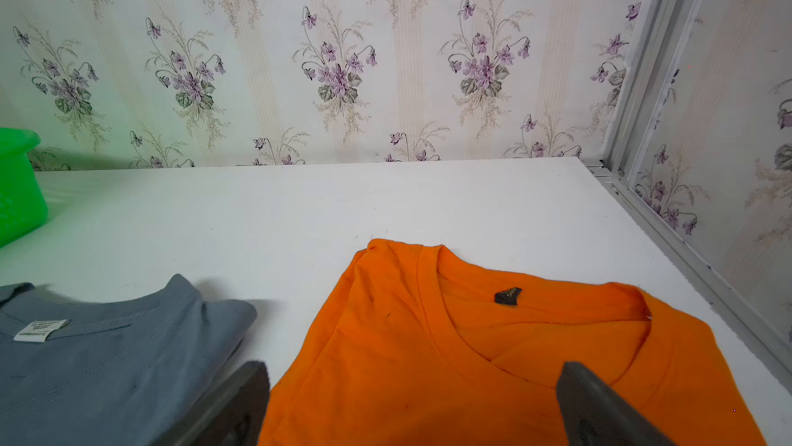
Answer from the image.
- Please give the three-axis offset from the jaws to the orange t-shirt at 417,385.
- Right by 0.6 centimeters / down by 9.5 centimeters / forward by 6.3 centimeters
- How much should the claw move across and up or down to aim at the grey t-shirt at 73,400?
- Left by 22.5 centimeters / down by 11.4 centimeters
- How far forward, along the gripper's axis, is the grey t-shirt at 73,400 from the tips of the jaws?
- Roughly 6.3 centimeters
